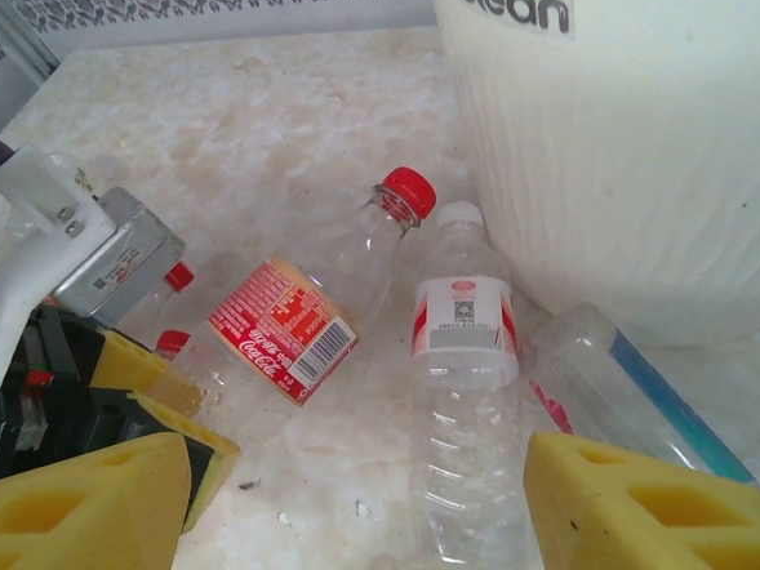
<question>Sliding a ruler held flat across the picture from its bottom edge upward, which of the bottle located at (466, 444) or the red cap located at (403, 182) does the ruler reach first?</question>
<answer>the bottle</answer>
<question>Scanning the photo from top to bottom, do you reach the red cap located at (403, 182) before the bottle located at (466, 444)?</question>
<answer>yes</answer>
